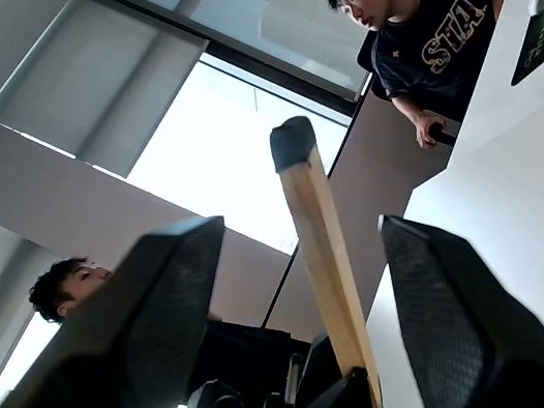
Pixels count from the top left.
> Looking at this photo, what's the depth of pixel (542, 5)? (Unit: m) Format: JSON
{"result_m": 0.557}
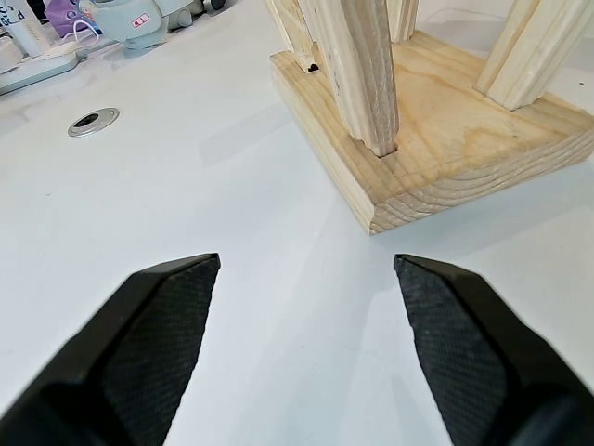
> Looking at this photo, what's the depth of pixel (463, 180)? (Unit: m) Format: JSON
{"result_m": 0.147}
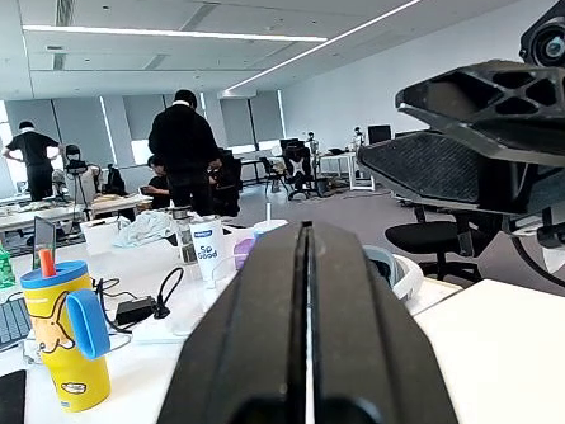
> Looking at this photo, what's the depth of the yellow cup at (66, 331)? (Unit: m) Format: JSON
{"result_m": 0.551}
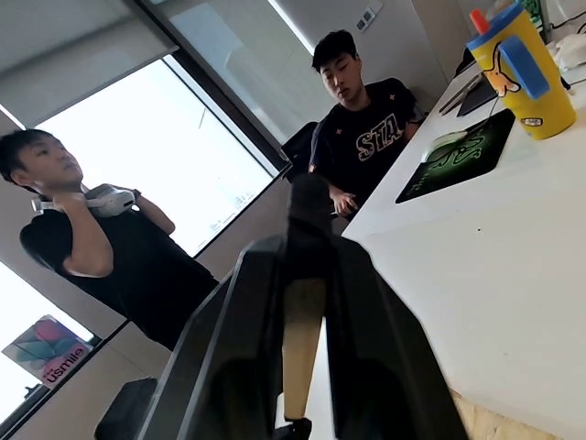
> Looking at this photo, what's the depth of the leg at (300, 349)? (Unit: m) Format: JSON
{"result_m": 0.096}
